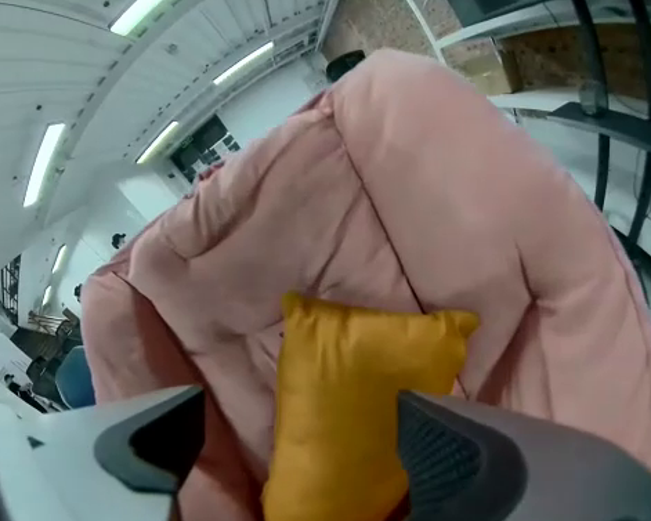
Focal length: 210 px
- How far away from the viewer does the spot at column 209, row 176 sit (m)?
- 0.238 m
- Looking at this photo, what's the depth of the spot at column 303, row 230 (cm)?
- 23.3 cm
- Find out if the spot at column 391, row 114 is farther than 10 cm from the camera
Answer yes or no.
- yes
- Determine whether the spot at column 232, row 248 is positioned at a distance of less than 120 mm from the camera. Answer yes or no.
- no
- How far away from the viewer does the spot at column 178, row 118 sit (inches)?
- 121.1 in
